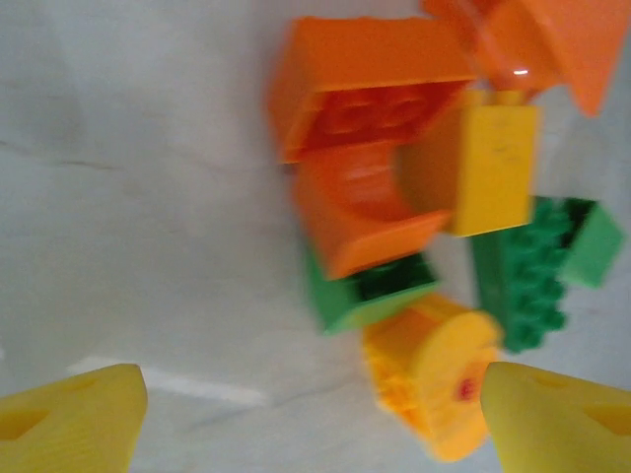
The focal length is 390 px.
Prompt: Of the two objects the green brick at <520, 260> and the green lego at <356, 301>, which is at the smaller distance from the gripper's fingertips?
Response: The green lego.

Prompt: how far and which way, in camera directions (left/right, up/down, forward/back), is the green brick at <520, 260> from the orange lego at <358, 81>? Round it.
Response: Right by 7 cm, down by 4 cm, forward by 7 cm.

